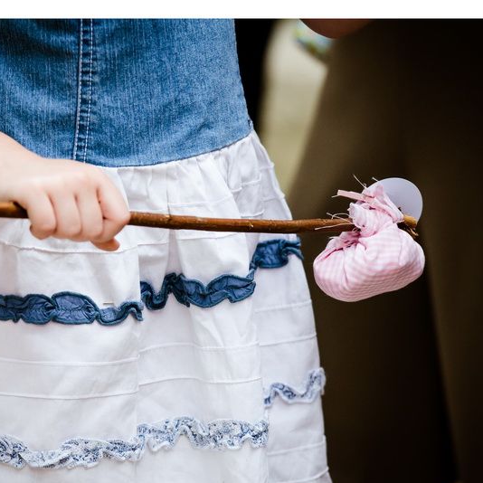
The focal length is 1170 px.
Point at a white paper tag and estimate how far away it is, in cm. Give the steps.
Pixel: (403, 195)
Opposite edges: (381, 179), (421, 212)
Span in the image = √((421 - 381)² + (212 - 179)²) = 52 px
Real span ≈ 3.4 cm
Distance from the camera = focal length · real span / span in the image = 1170 · 3.4 / 52 = 76.5 cm
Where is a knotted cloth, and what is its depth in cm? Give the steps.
Pixel: (369, 250)
Opposite edges: (341, 300), (395, 205)
Span in the image = √((395 - 341)² + (300 - 205)²) = 109 px
Real span ≈ 7.0 cm
Distance from the camera = focal length · real span / span in the image = 1170 · 7.0 / 109 = 75.1 cm
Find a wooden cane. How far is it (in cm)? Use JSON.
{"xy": [137, 214], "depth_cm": 68.8}
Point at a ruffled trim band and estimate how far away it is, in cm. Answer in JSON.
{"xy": [82, 448], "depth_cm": 72.3}
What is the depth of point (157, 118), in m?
0.75
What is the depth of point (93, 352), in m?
0.72
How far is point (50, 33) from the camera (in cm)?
72.5
